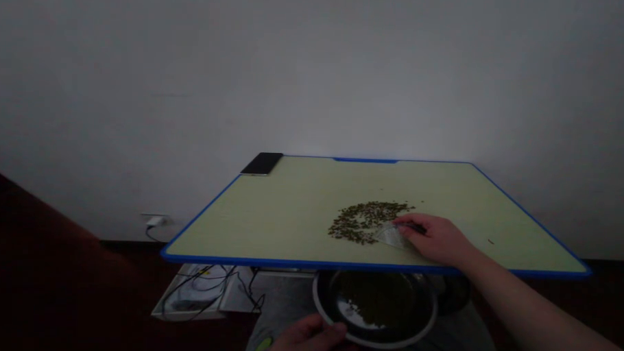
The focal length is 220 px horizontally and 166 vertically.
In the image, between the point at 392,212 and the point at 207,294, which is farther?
the point at 207,294

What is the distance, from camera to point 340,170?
2.062ft

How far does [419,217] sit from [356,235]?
11.0 cm

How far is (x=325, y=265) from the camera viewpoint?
328mm

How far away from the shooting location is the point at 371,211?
405 mm

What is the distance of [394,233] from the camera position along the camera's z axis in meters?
0.34

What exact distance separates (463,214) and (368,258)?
17.15 inches

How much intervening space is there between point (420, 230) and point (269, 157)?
0.49 meters

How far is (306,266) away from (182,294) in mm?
835

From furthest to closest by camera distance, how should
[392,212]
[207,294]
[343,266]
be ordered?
1. [207,294]
2. [392,212]
3. [343,266]

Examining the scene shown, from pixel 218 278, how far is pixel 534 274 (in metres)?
1.03

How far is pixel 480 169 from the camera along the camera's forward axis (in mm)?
564

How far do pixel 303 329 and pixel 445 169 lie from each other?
590 millimetres

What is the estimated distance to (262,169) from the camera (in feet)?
1.96

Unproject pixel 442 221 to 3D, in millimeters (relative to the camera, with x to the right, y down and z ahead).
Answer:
(186, 87, 281)

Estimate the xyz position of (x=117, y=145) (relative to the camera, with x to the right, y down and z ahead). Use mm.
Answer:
(-683, -137, 917)

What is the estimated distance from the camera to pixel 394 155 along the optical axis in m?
0.61

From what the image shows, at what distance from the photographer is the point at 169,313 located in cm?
78.0

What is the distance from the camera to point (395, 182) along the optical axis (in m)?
0.62

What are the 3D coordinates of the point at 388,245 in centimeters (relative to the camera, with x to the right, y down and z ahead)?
(12.1, 14.8, 32.3)

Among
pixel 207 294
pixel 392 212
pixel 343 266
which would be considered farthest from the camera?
pixel 207 294

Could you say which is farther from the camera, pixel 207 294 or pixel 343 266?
pixel 207 294
